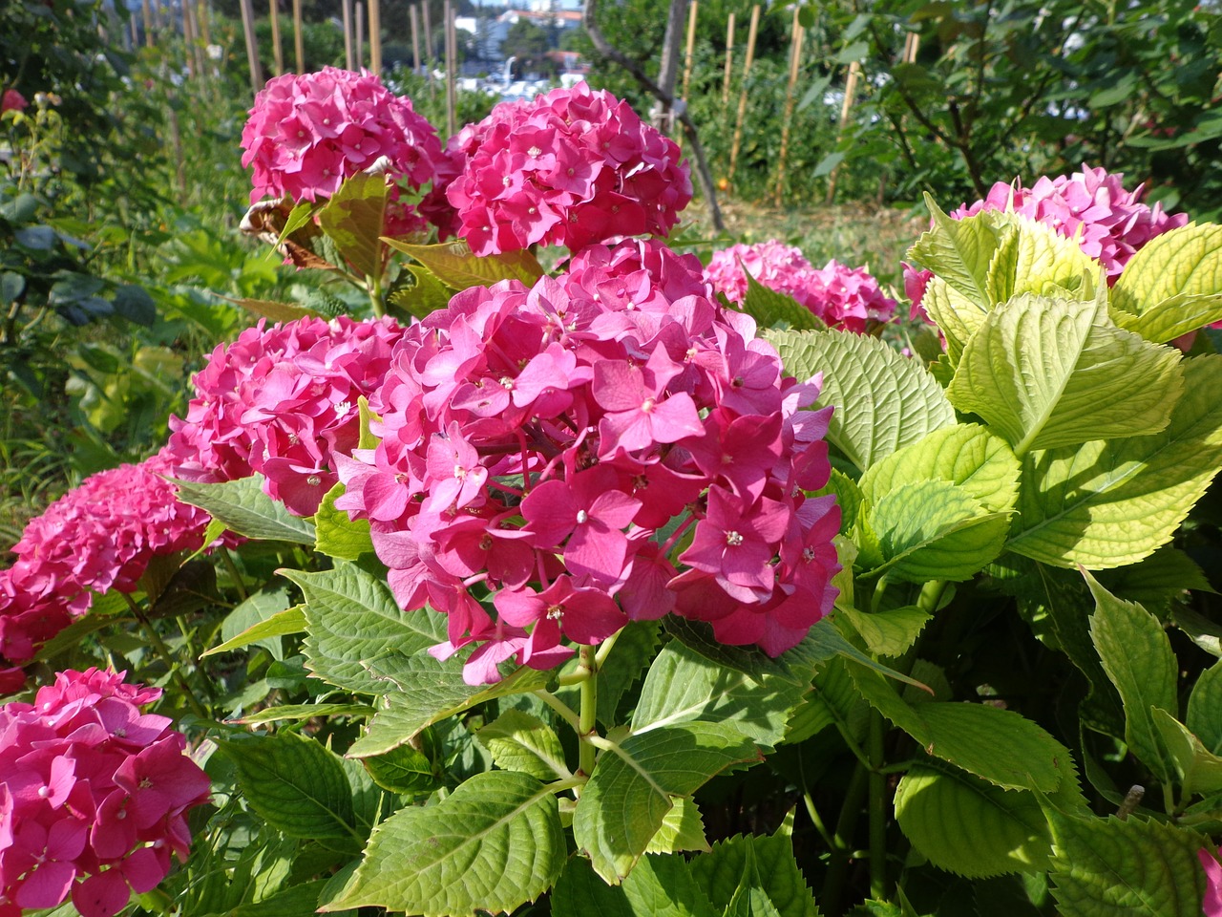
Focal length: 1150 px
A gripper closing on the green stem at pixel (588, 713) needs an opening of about 7 millimeters.
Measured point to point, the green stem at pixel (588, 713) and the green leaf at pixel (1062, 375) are 222 millimeters apart.
